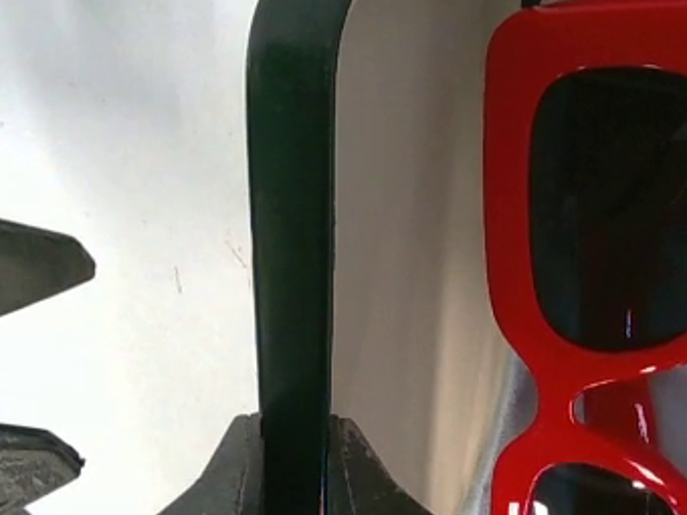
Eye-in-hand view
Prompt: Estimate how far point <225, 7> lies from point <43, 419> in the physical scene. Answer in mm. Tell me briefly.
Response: The 3D distance between point <43, 419> and point <225, 7> comes to 290 millimetres.

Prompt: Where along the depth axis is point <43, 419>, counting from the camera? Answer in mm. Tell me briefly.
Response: Point <43, 419> sits 427 millimetres from the camera.

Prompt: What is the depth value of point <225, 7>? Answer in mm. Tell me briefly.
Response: Point <225, 7> is at a depth of 225 millimetres.

